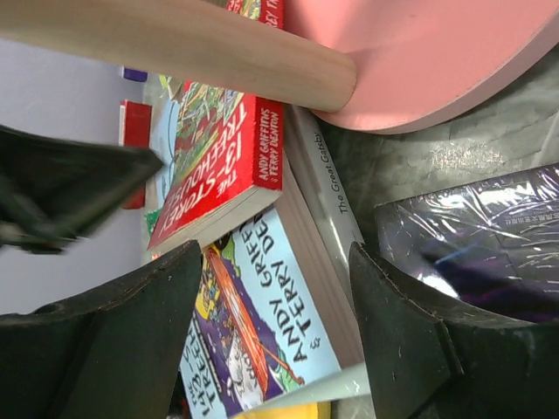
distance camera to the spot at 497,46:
120 mm
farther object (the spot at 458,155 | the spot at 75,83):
the spot at 75,83
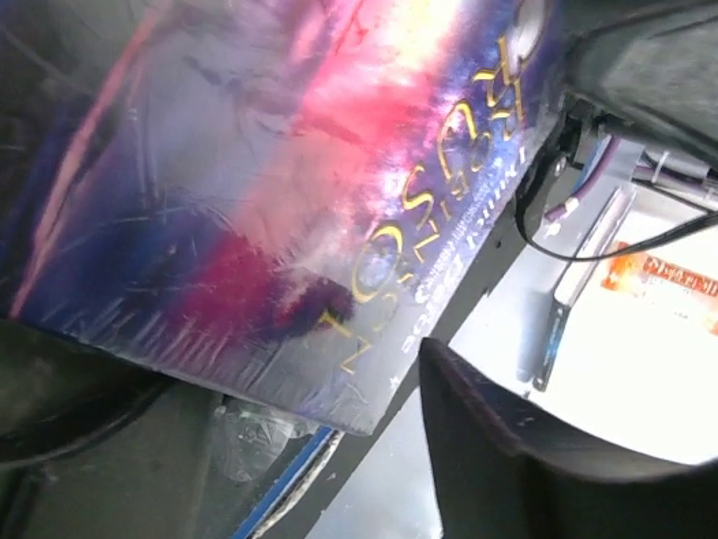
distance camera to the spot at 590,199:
454 mm
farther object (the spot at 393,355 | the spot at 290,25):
the spot at 393,355
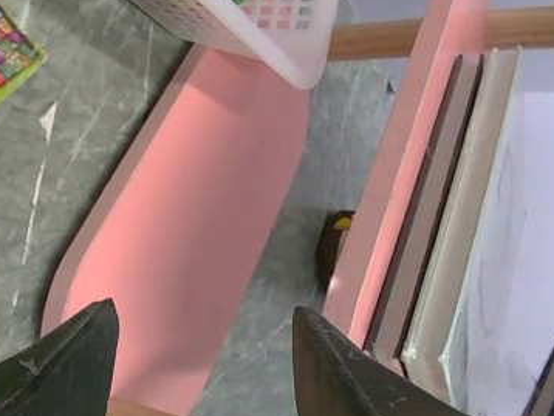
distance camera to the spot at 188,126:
425 mm
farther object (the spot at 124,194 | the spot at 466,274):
the spot at 124,194
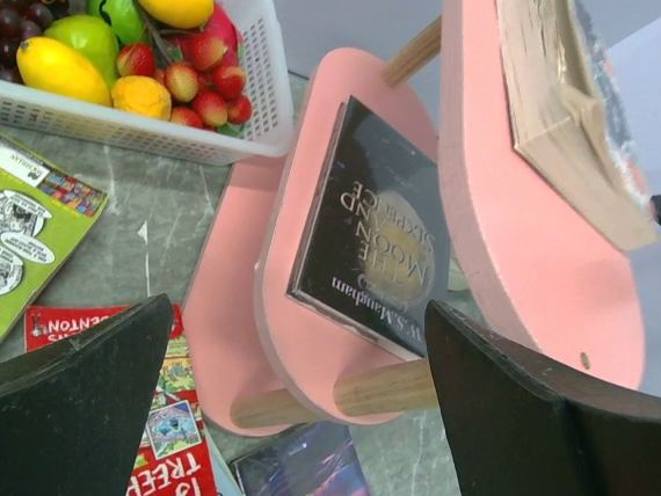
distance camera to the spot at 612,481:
59 mm
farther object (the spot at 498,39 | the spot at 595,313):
the spot at 498,39
